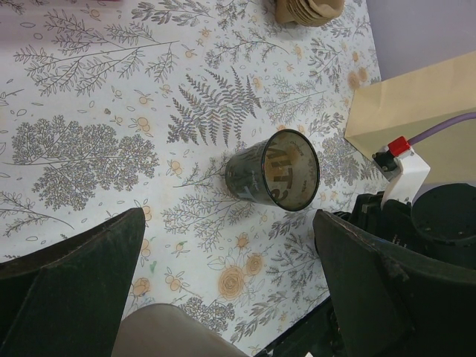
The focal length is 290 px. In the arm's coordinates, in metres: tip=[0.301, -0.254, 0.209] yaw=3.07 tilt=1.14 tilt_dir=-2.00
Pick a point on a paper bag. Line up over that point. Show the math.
Paper bag: pixel (400, 105)
Going straight down, the gripper lands at: (120, 218)
Gap right in the image ≈ 0.400 m
Gap up in the image ≈ 0.186 m
Image right, in the arm's axes = (cos(yaw), sin(yaw)) = (cos(3.07), sin(3.07)) = (-0.997, 0.072)
Image up, in the arm's axes = (-sin(yaw), cos(yaw)) = (-0.072, -0.997)
Move = gap right × image right + gap up × image up = 0.400 × (-0.997, 0.072) + 0.186 × (-0.072, -0.997) = (-0.412, -0.157) m
New position = tip + move = (0.301, -0.254) + (-0.412, -0.157) = (-0.111, -0.411) m
Distance to move = √((-0.412)² + (-0.157)²) = 0.441 m
Lined up to begin with (within 0.02 m)? 0.441 ≥ 0.02, so no
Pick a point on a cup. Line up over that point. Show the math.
Cup: pixel (275, 172)
Going straight down, the gripper lands at: (120, 218)
Gap right in the image ≈ 0.185 m
Gap up in the image ≈ 0.062 m
Image right, in the arm's axes = (cos(yaw), sin(yaw)) = (cos(3.07), sin(3.07)) = (-0.997, 0.072)
Image up, in the arm's axes = (-sin(yaw), cos(yaw)) = (-0.072, -0.997)
Move = gap right × image right + gap up × image up = 0.185 × (-0.997, 0.072) + 0.062 × (-0.072, -0.997) = (-0.189, -0.048) m
New position = tip + move = (0.301, -0.254) + (-0.189, -0.048) = (0.112, -0.302) m
Distance to move = √((-0.189)² + (-0.048)²) = 0.195 m
Lined up to begin with (within 0.02 m)? 0.195 ≥ 0.02, so no
